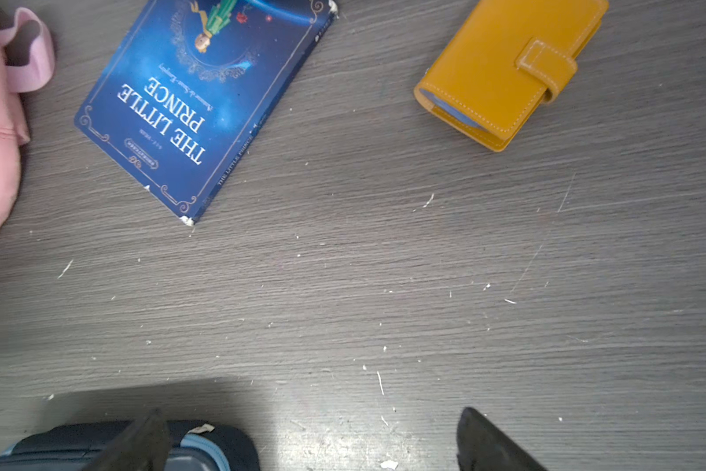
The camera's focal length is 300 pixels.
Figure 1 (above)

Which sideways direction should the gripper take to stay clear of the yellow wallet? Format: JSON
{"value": "left"}
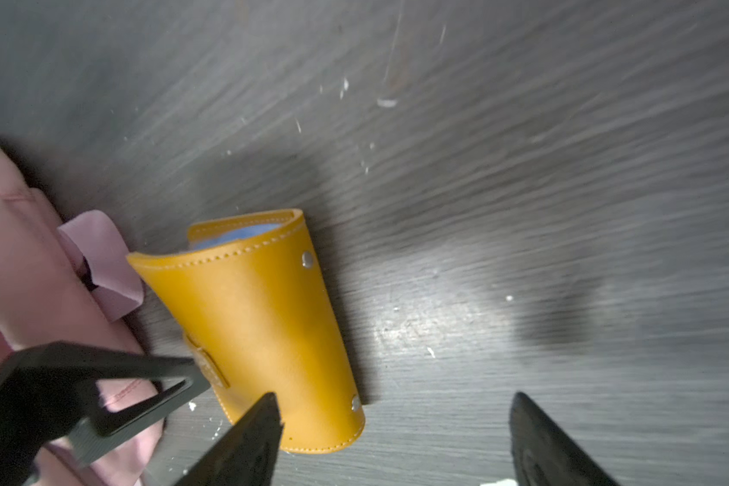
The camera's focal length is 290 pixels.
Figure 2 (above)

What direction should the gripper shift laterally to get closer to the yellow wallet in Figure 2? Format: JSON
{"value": "left"}
